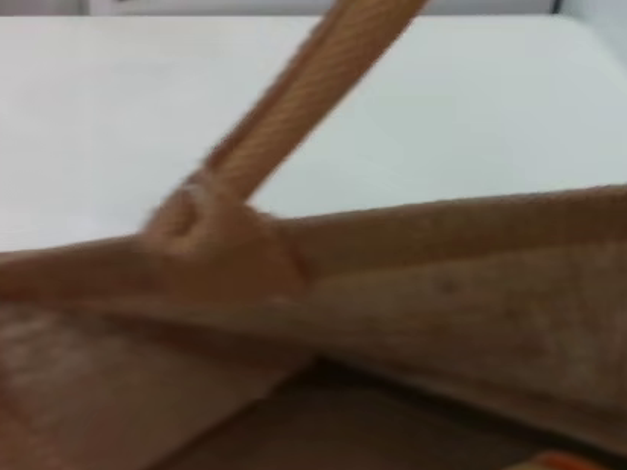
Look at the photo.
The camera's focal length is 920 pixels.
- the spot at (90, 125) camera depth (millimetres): 585
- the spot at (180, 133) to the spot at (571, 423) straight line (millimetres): 326
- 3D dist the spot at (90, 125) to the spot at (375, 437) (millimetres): 303
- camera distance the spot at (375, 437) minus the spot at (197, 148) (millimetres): -190
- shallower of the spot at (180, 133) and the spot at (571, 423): spot at (571, 423)
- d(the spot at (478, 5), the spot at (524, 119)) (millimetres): 184
